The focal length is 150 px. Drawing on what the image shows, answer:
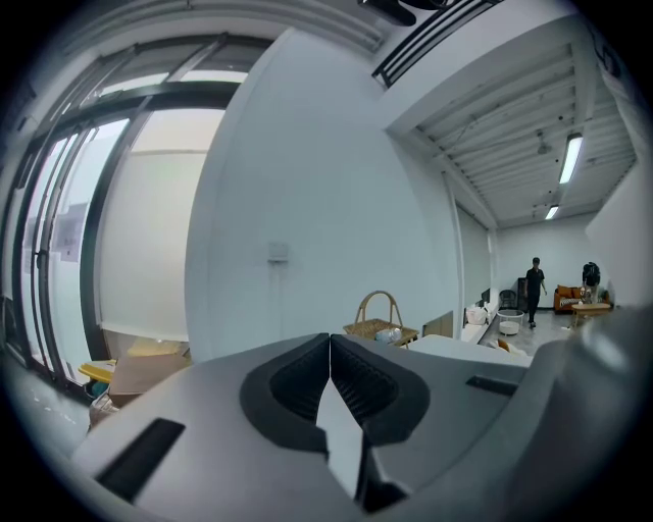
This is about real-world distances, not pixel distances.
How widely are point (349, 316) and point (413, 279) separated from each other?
60.3 cm

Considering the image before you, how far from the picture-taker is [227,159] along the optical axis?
55.6cm

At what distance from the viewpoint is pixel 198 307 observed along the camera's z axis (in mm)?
463

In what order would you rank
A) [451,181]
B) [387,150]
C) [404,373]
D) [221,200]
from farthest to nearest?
[451,181] > [387,150] > [221,200] > [404,373]

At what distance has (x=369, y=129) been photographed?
1022 mm

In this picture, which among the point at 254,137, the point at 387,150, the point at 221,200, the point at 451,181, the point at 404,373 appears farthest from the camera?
the point at 451,181

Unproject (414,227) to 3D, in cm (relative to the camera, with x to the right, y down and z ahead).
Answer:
(67.1, -24.3, 111.5)

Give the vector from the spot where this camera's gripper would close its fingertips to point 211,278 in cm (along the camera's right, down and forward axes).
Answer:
(-46.4, 2.5, 40.0)

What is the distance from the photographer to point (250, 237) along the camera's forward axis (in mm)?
594

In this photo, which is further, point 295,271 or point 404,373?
point 295,271

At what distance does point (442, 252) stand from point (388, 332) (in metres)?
1.39

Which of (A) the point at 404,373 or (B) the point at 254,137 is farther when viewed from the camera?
(B) the point at 254,137

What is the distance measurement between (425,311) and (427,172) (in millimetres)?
1422

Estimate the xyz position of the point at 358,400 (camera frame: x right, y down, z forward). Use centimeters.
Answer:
(1.6, 8.0, 6.8)

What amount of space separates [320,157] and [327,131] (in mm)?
252

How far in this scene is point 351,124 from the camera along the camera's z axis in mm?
934

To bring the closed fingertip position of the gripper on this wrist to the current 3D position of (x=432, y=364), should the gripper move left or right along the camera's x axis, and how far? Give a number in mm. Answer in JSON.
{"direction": "right", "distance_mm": 39}

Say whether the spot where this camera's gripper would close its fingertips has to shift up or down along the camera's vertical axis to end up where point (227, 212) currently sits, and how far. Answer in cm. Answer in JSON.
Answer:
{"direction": "up", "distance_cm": 24.4}

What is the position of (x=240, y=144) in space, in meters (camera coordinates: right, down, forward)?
(-0.434, -0.558, 0.586)

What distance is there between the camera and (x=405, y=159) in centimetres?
119.8

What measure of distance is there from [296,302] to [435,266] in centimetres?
123.5

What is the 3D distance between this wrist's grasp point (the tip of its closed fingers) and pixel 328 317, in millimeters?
650

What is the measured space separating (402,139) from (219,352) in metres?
2.10

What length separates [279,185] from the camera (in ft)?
2.18

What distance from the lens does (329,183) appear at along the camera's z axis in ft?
2.60

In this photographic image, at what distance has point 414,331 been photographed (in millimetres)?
393
